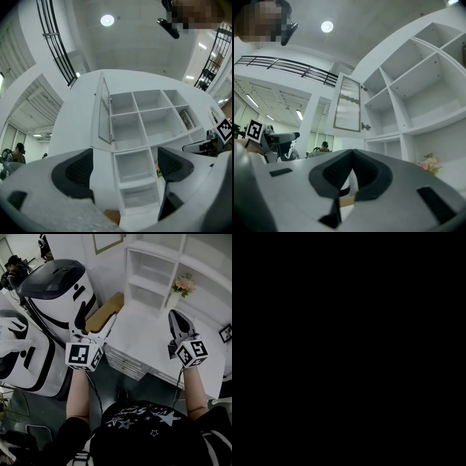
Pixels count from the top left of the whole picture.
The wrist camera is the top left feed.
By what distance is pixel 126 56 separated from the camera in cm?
346.7

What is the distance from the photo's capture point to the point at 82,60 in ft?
8.720

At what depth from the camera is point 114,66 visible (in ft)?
13.243

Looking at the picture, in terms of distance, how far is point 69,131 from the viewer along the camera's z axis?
94.2 cm

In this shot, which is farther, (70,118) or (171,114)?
(70,118)

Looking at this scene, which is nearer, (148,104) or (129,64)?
(148,104)

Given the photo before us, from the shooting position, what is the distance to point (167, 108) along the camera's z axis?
1.993 ft

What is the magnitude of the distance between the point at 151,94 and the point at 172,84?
1.005 m

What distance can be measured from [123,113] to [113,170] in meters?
0.690

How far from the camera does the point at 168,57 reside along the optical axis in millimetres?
2865

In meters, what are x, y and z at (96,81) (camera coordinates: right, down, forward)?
(-0.520, -0.879, 1.637)

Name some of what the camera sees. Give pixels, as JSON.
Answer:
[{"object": "white shelf cabinet", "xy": [143, 118]}]

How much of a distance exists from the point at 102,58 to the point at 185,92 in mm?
4638

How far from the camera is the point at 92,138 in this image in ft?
0.802

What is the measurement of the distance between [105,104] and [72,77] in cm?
236.3

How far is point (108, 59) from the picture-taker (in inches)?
142.02

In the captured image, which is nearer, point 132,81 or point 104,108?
point 104,108

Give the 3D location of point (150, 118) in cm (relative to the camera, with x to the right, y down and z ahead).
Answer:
(40.9, 3.1, 75.4)
